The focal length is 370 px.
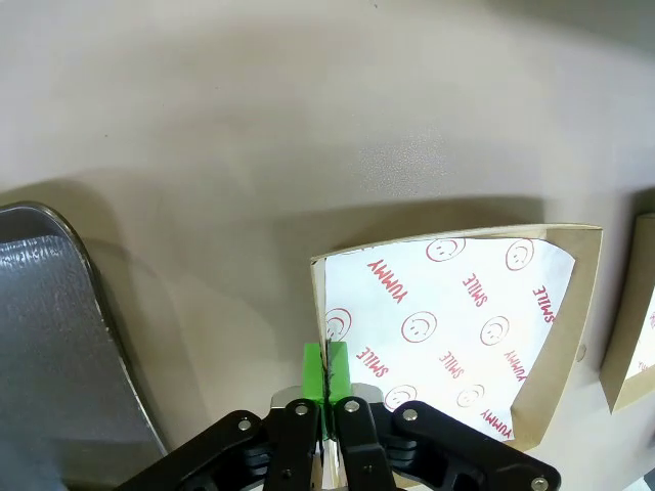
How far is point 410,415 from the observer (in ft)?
0.313

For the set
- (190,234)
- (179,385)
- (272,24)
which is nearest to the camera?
(272,24)

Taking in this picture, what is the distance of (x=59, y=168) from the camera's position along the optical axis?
0.129 meters

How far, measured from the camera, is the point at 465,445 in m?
0.081

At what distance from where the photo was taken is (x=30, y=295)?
0.471 feet

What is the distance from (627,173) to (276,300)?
8.02 inches

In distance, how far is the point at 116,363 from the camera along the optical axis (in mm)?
160

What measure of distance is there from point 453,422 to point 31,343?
0.206m

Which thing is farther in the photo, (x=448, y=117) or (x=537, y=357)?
(x=537, y=357)

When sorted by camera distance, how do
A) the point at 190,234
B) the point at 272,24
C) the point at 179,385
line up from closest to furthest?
the point at 272,24 < the point at 190,234 < the point at 179,385

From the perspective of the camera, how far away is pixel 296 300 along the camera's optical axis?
0.526 ft

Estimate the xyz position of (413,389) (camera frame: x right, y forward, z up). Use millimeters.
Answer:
(45, 179, -72)

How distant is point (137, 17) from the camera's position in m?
0.114

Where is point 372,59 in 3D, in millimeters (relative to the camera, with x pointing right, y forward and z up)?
(17, 130, 74)

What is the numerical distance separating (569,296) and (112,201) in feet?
0.716

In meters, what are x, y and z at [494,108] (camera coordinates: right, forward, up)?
(0.072, 0.141, 0.061)

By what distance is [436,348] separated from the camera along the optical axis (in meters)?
0.171

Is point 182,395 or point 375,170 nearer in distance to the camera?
point 375,170

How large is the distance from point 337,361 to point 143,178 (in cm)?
10.4

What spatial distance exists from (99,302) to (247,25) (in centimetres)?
13.3

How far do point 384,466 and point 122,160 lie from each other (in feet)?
0.466

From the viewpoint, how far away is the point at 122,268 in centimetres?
14.7
